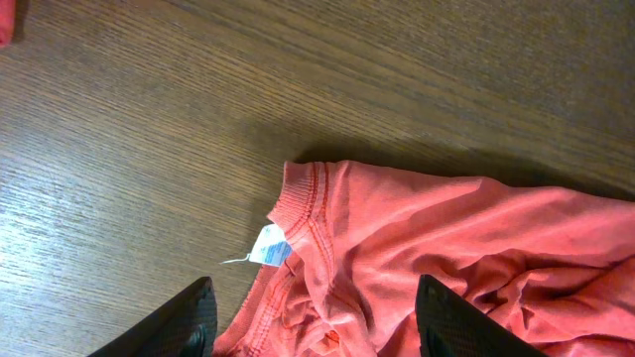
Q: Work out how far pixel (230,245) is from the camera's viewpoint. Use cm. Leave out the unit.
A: 19.9
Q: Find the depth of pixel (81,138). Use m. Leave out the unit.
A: 0.176
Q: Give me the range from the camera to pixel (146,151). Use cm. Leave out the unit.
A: 18.0
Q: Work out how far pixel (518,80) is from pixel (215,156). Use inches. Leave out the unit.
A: 7.2
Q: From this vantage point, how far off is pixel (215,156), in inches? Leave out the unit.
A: 7.3
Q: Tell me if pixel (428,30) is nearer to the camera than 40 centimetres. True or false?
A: True
